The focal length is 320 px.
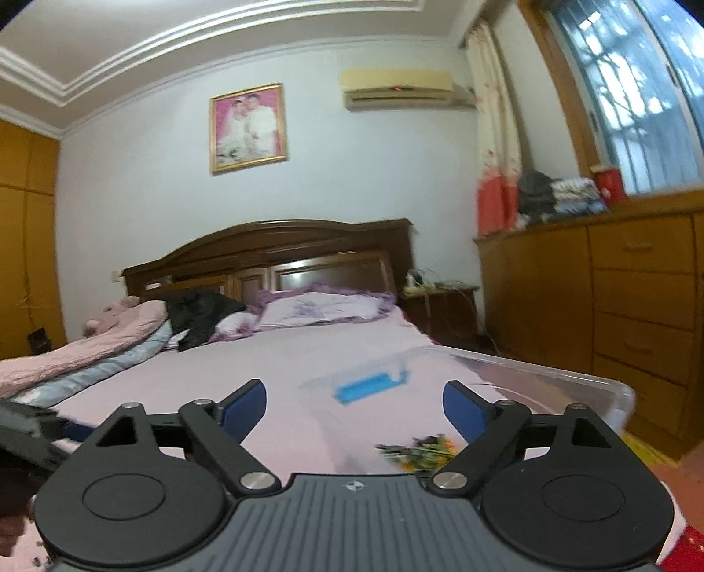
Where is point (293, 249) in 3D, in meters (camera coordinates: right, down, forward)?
(-0.402, -0.366, 2.058)

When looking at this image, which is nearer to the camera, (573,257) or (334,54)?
(573,257)

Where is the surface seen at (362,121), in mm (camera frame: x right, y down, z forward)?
(47, -1292, 2024)

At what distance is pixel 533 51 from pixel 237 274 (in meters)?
2.43

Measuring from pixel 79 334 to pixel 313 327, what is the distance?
2.26 m

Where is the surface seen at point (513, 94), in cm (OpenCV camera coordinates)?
(108.7, -146.1, 171.6)

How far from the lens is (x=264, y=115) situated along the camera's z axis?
198.5 cm

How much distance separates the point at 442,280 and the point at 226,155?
1722 millimetres

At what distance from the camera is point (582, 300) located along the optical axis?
109.1 cm

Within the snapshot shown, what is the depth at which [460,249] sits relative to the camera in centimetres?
212.7

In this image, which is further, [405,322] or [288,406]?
[405,322]

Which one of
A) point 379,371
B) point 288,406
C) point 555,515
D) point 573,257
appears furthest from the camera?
point 573,257

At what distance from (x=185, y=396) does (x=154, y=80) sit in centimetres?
270.6

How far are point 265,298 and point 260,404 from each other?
6.169 ft

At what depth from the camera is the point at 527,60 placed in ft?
4.72

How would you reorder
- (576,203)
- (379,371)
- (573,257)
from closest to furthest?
(379,371)
(573,257)
(576,203)

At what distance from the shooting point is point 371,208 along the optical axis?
209.5cm

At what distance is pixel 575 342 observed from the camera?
1.16 metres

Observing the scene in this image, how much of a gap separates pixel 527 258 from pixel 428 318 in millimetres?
619

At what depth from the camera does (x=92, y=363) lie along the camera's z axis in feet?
3.24

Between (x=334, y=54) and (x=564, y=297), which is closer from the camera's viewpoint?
(x=564, y=297)

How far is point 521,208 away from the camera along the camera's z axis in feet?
5.59

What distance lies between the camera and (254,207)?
206.9 cm
